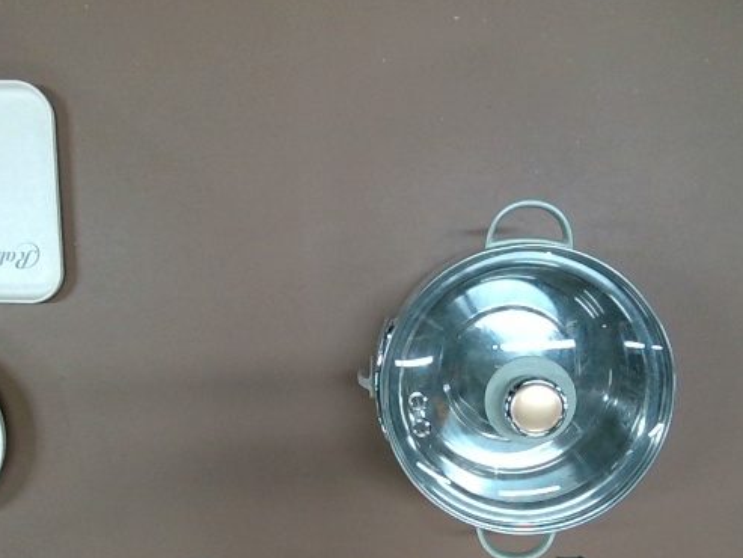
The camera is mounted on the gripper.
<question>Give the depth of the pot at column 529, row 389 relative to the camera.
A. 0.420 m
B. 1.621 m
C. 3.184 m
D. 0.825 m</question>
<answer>A</answer>
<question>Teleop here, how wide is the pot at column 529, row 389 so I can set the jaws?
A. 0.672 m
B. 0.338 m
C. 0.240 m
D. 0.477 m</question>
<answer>C</answer>
